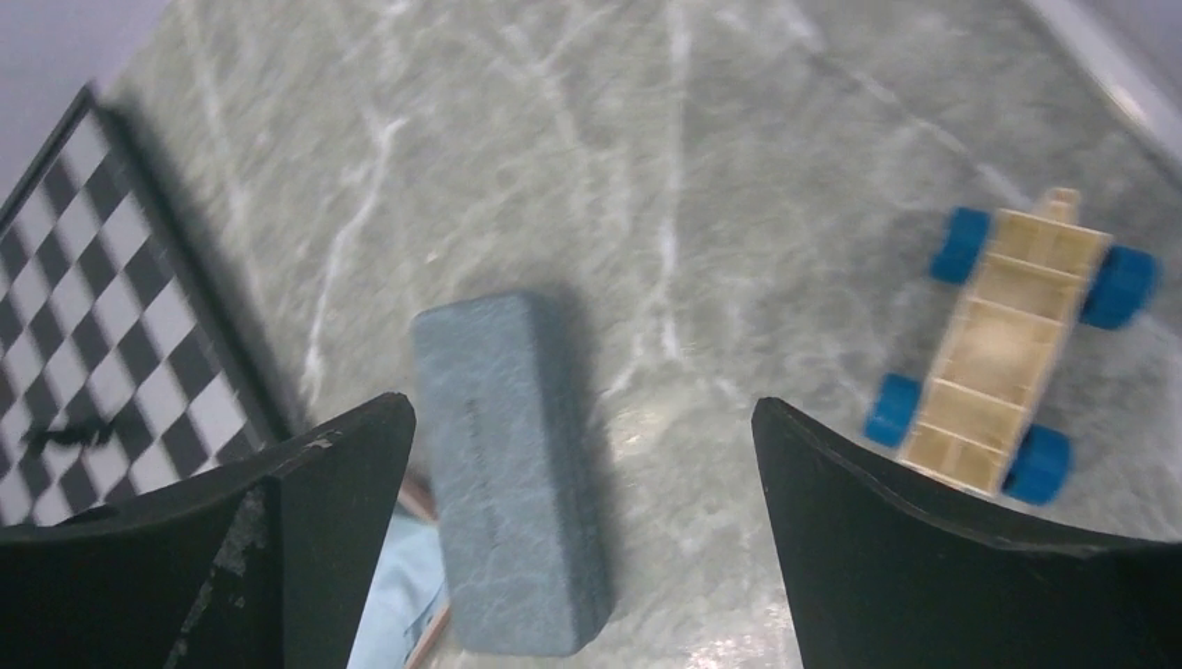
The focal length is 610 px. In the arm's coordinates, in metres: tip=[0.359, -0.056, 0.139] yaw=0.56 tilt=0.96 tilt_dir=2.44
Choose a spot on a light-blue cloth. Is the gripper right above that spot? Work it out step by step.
Light-blue cloth: pixel (407, 588)
Spot straight below the gripper: (707, 380)
Gap right in the picture ≈ -0.161 m
Gap up in the picture ≈ -0.114 m
Picture right, in the arm's axes = (cos(yaw), sin(yaw)) = (cos(0.56), sin(0.56)) = (0.847, 0.531)
Picture up, in the arm's axes = (-sin(yaw), cos(yaw)) = (-0.531, 0.847)
Move = gap right × picture right + gap up × picture up = -0.161 × (0.847, 0.531) + (-0.114) × (-0.531, 0.847) = (-0.076, -0.182) m
Target = tip + move = (0.359, -0.056) + (-0.076, -0.182) = (0.283, -0.238) m
Length of the move = √((-0.076)² + (-0.182)²) = 0.197 m
Lined up (within 0.02 m)? 0.197 ≥ 0.02, so no
